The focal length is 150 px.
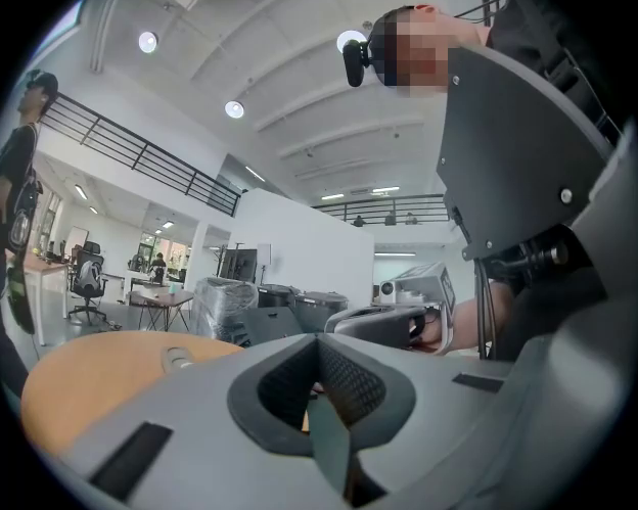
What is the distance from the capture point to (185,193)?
4096mm

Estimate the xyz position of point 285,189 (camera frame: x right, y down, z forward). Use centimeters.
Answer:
(-194.8, -384.3, 851.2)

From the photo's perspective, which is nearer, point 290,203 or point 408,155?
point 290,203

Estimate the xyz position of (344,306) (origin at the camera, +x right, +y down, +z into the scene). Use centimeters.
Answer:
(39.5, 80.9, 234.9)

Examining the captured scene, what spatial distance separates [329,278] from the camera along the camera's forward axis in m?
3.372

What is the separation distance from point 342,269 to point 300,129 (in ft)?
22.428

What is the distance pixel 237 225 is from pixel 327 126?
229.37 inches

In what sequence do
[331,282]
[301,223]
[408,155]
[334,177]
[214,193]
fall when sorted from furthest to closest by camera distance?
[334,177]
[408,155]
[214,193]
[301,223]
[331,282]

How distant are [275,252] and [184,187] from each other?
411.5 centimetres

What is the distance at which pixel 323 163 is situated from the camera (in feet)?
25.571

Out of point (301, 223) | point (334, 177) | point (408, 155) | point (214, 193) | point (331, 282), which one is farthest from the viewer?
point (334, 177)

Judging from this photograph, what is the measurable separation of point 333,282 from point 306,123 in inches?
273.09

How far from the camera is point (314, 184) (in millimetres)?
9675

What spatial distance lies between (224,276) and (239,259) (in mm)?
730

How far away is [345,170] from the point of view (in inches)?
318.83

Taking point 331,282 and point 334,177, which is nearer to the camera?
point 331,282

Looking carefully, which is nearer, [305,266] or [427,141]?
[305,266]

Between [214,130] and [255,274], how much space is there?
621.0 cm

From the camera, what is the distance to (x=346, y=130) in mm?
5595

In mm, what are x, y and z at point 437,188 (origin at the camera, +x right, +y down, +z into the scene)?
(5700, -3195, 6022)

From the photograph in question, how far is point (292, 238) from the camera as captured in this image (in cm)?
409.9

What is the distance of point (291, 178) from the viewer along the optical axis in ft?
28.786

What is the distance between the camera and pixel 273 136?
6.355m
